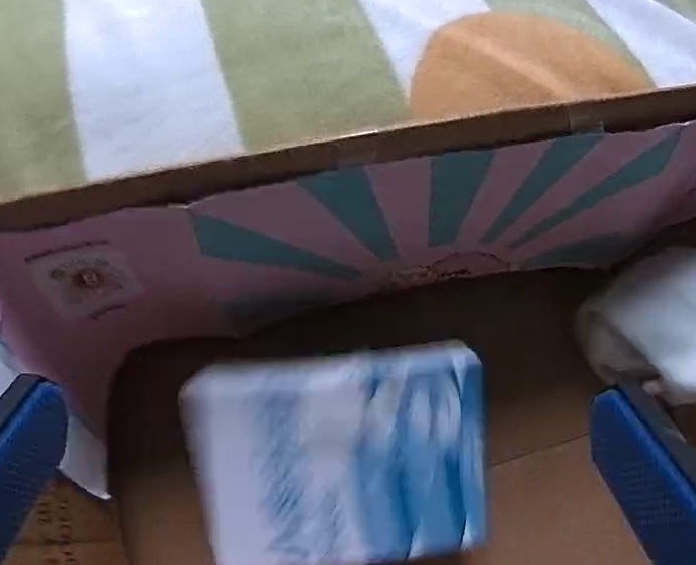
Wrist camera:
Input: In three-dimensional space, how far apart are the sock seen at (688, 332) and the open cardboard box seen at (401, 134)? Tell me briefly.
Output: I get 13.1 cm.
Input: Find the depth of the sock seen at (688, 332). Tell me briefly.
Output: The depth is 20.0 cm.
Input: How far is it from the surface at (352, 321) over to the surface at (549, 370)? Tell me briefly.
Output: ~7.9 cm
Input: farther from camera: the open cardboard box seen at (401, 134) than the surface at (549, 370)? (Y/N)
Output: N
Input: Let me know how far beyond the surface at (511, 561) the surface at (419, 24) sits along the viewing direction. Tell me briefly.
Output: By about 6.7 cm.
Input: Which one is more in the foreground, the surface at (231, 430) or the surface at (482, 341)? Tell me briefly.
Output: The surface at (231, 430) is nearer the lens.
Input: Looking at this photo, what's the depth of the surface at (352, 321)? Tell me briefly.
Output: The surface at (352, 321) sits about 22.9 cm away.
